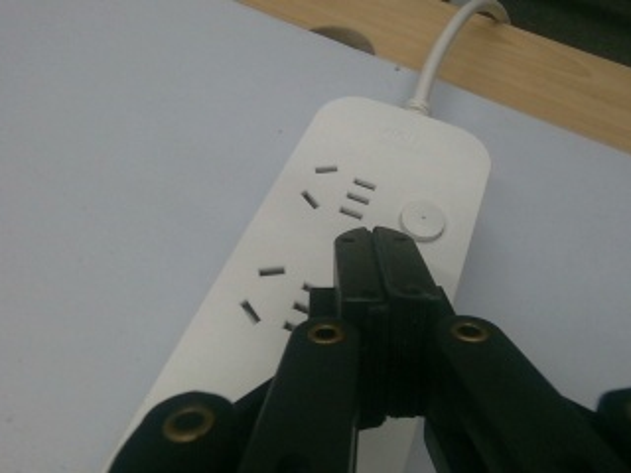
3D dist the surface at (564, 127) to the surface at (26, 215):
10 inches.
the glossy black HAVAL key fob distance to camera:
Not in this picture.
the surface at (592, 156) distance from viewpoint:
8 inches.
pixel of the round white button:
(422, 217)
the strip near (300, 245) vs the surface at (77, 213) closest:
The strip near (300, 245).
